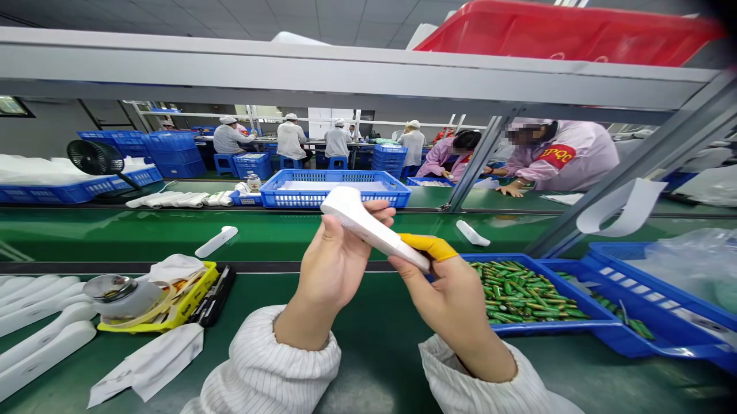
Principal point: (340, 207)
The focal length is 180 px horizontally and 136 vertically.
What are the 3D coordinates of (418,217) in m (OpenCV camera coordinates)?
(0.346, 0.058, 0.795)

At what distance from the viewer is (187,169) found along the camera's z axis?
322.4 centimetres

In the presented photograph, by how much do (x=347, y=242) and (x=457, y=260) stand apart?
96mm

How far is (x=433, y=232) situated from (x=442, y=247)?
0.779m

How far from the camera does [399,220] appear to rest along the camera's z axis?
2.550ft

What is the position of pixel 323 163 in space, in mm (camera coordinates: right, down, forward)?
(-435, -1515, 4634)

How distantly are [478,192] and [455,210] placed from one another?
2.870ft

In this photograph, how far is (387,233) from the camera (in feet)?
0.560

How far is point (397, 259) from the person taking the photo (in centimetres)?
17.5

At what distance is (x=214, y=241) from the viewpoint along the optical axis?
0.505m

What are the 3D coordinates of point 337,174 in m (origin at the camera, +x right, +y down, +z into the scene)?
(-0.014, -0.252, 1.043)

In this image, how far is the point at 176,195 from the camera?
773mm

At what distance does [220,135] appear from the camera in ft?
9.740

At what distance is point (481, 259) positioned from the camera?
425 mm

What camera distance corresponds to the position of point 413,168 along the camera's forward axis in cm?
384.6
